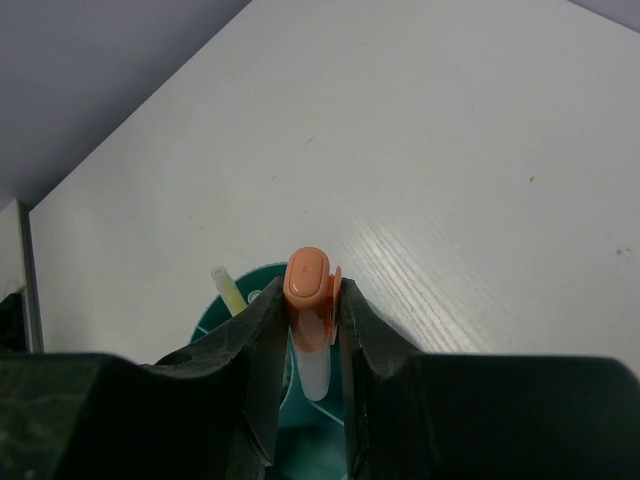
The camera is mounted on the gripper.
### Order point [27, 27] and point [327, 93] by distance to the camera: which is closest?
point [327, 93]

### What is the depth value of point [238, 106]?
~50.7 cm

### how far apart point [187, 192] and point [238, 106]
~13.0 cm

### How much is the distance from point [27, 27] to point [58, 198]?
~24.2 cm

